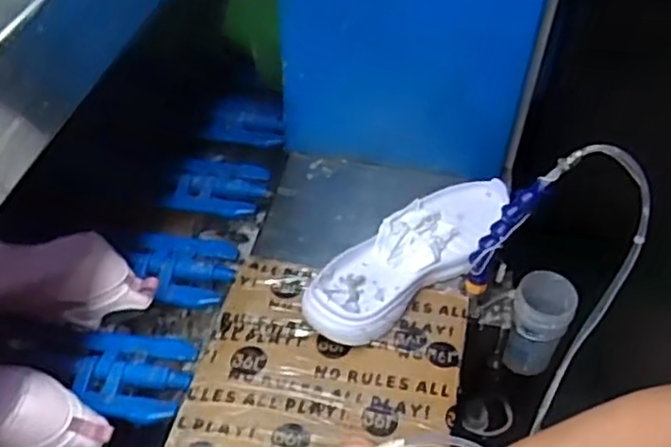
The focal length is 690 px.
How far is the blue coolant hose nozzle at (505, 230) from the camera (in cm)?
71.4
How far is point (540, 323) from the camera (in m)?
0.807
